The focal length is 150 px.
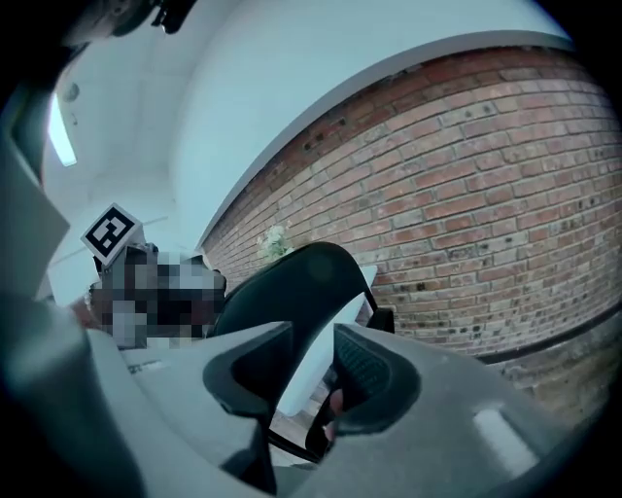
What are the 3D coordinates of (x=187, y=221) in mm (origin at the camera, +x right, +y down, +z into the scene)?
(-1699, -376, 1605)

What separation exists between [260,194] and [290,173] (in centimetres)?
27.3

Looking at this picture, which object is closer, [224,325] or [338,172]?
[224,325]

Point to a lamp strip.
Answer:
(60, 132)

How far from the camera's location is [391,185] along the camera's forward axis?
486 millimetres

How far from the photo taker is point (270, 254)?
723 mm

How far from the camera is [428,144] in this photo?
1.184 ft

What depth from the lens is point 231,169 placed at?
73.8cm

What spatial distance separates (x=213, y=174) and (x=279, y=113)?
2.324 ft

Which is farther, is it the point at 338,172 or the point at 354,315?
the point at 338,172

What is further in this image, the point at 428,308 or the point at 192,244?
the point at 192,244

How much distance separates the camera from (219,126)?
67.4 cm

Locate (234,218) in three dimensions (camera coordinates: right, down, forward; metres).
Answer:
(-0.670, -0.262, 1.151)

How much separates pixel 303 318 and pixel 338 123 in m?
0.702

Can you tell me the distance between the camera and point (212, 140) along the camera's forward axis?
753 millimetres

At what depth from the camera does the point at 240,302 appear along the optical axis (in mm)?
190

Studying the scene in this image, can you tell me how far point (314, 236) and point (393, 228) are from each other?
0.383m

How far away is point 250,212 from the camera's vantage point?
3.282ft
